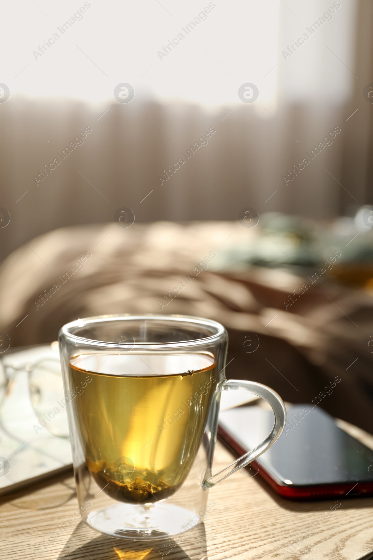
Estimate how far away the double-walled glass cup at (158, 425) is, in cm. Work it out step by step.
Opposite edges: (68, 423), (285, 423)
True size ≈ 11.2 cm
Apparent size = 285 − 68 = 217 px
Focal length ≈ 1310 px
Distance = focal length × true size / apparent size = 1310 × 11.2 / 217 = 67.6 cm
